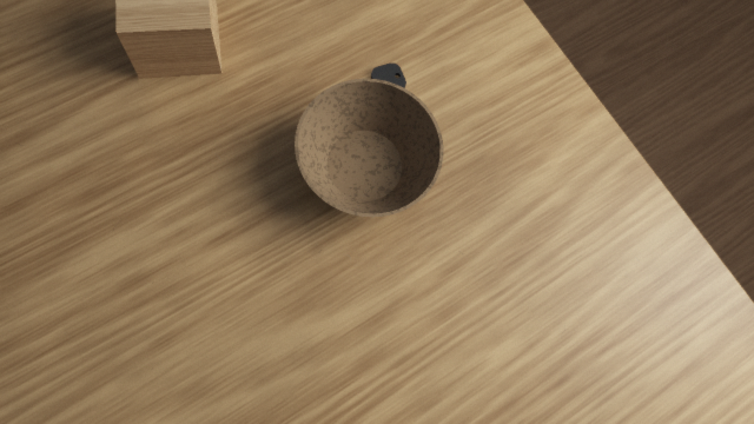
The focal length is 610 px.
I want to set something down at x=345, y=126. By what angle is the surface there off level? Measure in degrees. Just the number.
56
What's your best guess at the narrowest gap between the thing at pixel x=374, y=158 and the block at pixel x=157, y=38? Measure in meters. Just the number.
0.069
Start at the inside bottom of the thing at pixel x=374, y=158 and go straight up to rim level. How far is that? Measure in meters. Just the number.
0.032
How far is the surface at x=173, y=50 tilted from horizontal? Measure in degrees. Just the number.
90
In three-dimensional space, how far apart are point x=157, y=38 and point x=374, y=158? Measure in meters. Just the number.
0.149
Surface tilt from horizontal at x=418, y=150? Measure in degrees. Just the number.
59
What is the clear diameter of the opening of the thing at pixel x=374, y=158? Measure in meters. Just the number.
0.085
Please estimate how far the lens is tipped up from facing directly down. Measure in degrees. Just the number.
18
